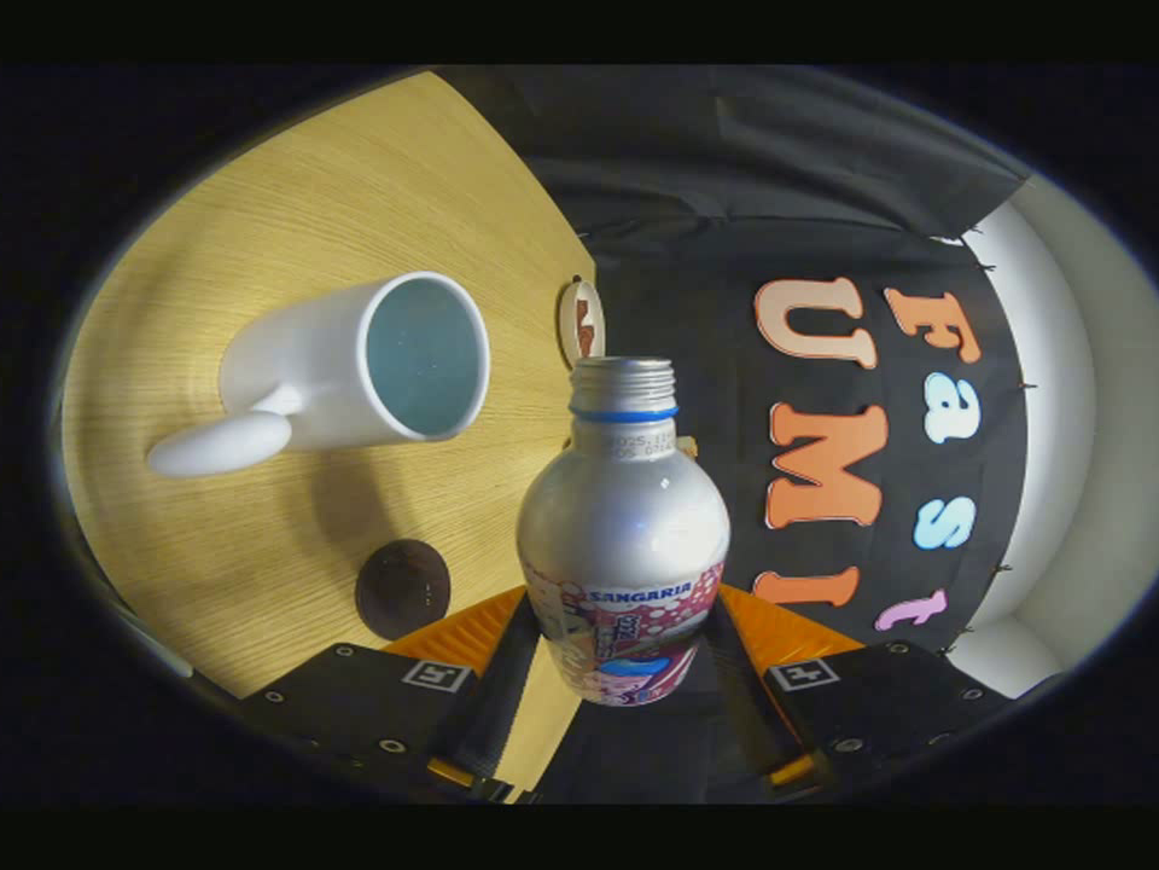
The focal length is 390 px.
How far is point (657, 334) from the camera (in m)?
0.912
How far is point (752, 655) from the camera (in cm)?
8.7
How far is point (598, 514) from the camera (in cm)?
9.9
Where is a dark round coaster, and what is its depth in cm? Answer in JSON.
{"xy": [405, 578], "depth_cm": 24.8}
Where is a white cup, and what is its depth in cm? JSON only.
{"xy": [351, 370], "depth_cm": 9.8}
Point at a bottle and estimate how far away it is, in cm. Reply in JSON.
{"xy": [625, 517], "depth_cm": 9.8}
